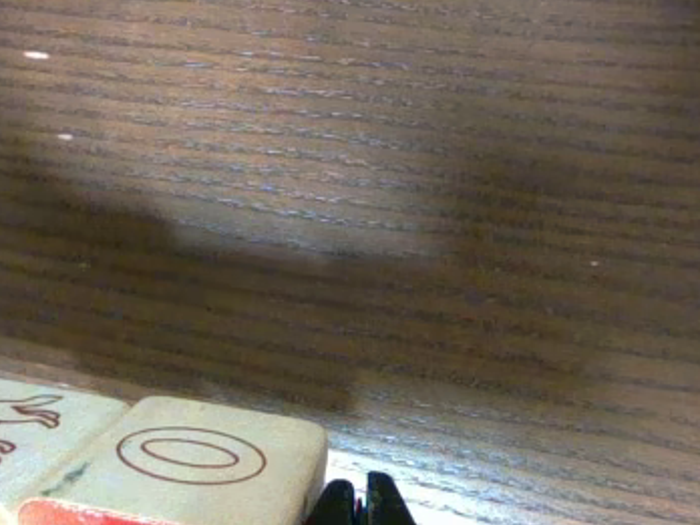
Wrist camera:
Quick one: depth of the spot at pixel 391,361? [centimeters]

Roughly 12.4cm.

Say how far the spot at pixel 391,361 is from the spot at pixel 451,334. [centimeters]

My estimate is 1.2cm.

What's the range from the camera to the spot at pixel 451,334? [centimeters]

Somewhere near 12.2cm.

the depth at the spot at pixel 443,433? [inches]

Close to 4.8in.

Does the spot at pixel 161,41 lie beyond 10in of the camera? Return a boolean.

false

